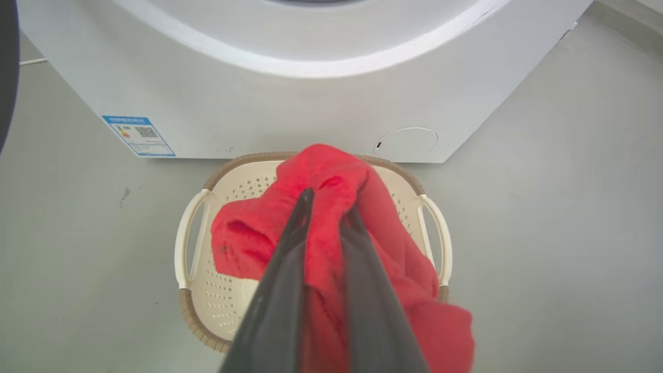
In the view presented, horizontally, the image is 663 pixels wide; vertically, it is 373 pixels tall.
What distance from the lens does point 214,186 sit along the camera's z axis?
13.10 inches

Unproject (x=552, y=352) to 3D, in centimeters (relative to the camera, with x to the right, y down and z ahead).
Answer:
(37.5, 29.2, 40.6)

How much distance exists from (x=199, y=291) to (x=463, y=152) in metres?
0.591

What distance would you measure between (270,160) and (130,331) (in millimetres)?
340

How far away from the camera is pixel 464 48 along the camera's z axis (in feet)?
0.977

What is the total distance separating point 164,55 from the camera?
11.41 inches

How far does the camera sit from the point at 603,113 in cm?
72.8

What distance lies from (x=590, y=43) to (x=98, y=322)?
1656 mm

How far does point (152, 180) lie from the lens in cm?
48.6

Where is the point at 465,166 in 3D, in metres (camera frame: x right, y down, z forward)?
(0.310, -0.031, 0.578)

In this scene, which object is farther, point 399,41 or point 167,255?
point 167,255

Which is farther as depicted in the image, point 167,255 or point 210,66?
point 167,255

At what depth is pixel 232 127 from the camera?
0.409 meters

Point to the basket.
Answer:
(193, 227)

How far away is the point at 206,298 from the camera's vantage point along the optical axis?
0.304 meters

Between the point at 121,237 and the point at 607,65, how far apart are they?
1.538 meters

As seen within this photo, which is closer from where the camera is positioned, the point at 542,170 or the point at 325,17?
the point at 325,17

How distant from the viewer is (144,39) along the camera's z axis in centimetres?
27.2
